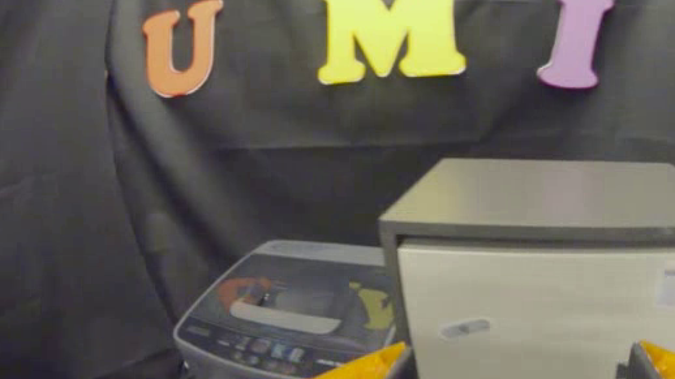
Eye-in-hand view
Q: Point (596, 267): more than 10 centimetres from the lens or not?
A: yes
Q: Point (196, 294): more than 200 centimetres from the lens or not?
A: no
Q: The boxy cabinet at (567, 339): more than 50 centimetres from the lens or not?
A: no
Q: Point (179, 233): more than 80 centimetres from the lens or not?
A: yes
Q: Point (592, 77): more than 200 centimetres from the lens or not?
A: no
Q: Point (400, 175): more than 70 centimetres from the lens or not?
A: yes
